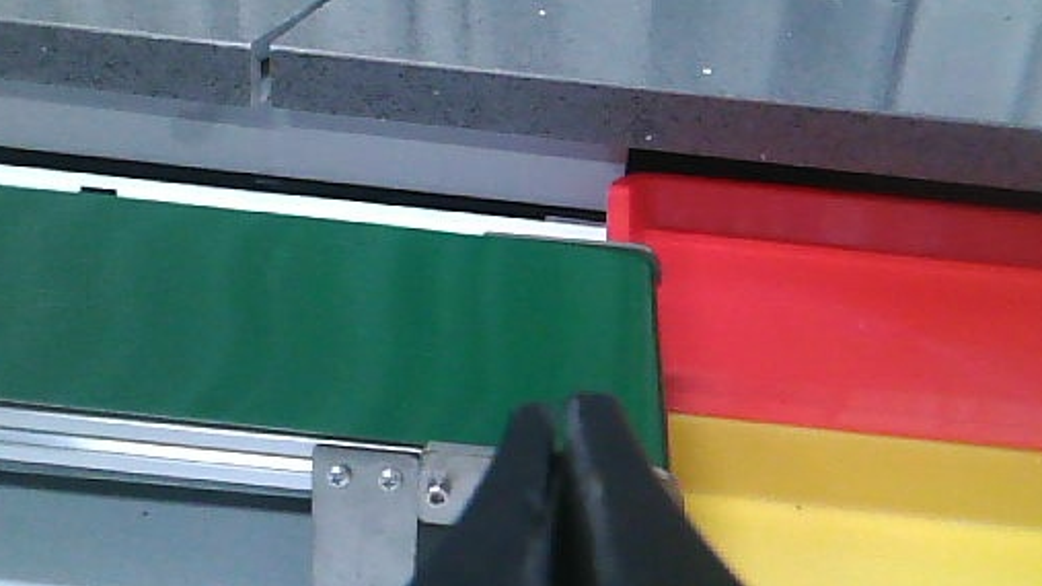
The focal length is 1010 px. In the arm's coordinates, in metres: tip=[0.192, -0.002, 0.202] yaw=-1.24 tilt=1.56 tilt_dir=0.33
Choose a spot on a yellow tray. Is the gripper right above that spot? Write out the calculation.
Yellow tray: pixel (936, 554)
Going straight down, the gripper lands: below the image
Offset right in the image ≈ 0.148 m
Offset up in the image ≈ 0.213 m
Image right, in the arm's axes = (cos(yaw), sin(yaw)) = (cos(-1.24), sin(-1.24)) = (0.325, -0.946)
Image up, in the arm's axes = (-sin(yaw), cos(yaw)) = (0.946, 0.325)
Move = offset right × image right + offset up × image up = 0.148 × (0.325, -0.946) + 0.213 × (0.946, 0.325) = (0.250, -0.071) m
Target = tip + move = (0.192, -0.002) + (0.250, -0.071) = (0.442, -0.073) m
Length of the move = √(0.250² + (-0.071)²) = 0.260 m
Lined up (within 0.02 m)? 0.260 ≥ 0.02, so no
